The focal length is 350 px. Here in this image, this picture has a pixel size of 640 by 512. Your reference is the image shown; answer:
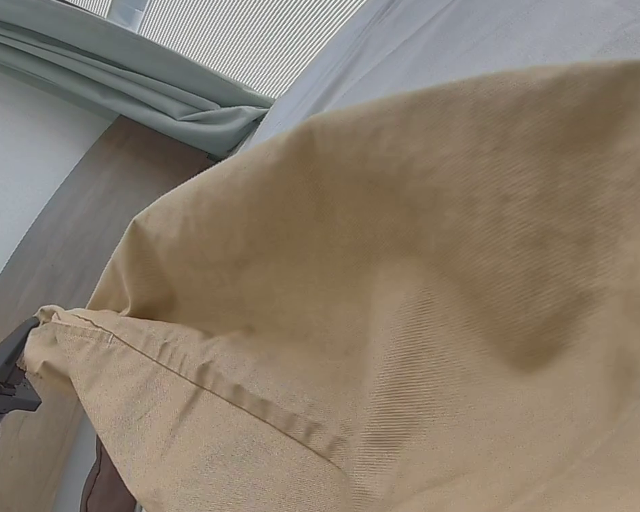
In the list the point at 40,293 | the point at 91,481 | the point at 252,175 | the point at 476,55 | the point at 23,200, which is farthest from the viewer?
the point at 23,200

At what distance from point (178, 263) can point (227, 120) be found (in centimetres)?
115.6

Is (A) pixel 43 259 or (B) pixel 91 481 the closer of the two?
(B) pixel 91 481

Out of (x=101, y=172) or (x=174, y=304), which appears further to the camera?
(x=101, y=172)

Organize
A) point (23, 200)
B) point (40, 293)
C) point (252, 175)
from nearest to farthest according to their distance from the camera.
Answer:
point (252, 175) → point (40, 293) → point (23, 200)

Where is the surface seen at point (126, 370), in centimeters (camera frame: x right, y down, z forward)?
(-11.3, 6.2, 17.9)

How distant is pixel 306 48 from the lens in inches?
44.99

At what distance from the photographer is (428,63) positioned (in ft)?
1.011

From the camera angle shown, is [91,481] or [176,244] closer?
[176,244]

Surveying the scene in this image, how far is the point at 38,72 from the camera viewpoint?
1.044 m

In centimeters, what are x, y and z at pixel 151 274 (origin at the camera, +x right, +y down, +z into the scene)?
(-10.6, 0.8, 20.9)

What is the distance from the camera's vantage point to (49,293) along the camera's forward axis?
0.843 m

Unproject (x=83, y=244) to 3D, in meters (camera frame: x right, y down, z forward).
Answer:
(-0.725, -0.070, 0.969)

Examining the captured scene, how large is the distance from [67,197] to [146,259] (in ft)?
3.576

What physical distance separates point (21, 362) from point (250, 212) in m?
0.292

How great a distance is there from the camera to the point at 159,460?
0.134 m

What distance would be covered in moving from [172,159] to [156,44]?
422mm

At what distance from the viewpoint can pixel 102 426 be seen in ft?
0.531

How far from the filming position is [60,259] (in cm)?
90.6

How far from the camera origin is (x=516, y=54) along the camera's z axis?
0.661 ft

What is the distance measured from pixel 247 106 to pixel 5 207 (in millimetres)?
882

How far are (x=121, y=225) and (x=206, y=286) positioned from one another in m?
1.066

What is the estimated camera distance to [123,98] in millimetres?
1152
